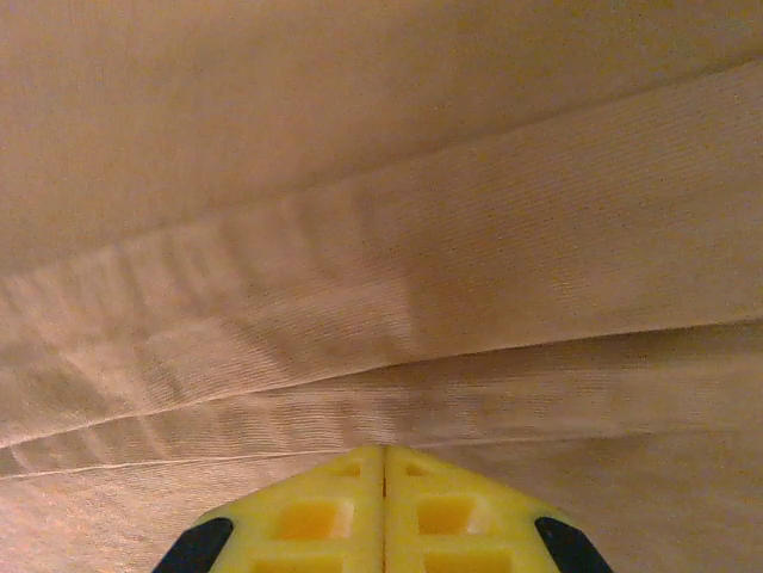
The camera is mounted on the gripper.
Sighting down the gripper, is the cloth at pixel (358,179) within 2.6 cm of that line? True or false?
False.
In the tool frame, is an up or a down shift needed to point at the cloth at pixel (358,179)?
Up.
